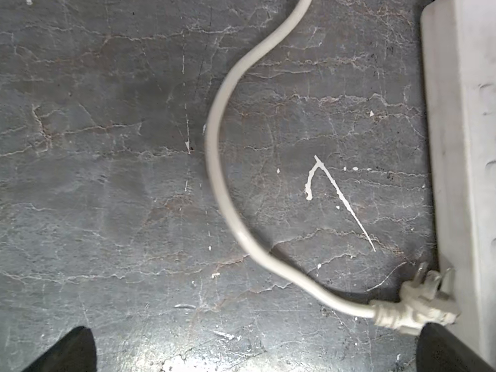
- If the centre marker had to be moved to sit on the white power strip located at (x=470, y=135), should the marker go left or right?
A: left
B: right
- B
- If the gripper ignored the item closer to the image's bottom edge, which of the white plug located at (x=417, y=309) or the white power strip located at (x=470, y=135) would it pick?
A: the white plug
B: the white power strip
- B
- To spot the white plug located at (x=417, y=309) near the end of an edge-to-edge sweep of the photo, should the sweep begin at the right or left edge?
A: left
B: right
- A
